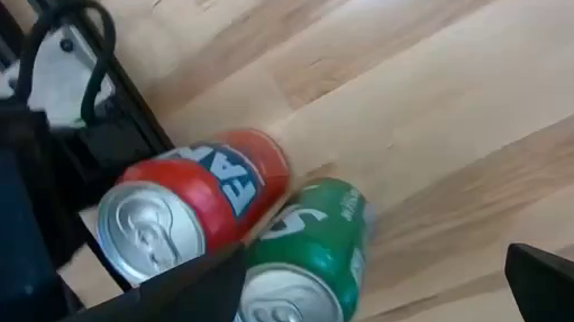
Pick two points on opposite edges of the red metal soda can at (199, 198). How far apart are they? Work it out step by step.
True span ≈ 12.4 cm
Edge pixels: (98, 240), (286, 163)
Span in pixels = √((286 - 98)² + (240 - 163)²) = 203 px
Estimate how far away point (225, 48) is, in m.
0.25
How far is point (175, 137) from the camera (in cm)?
28.4
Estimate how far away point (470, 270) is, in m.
0.28
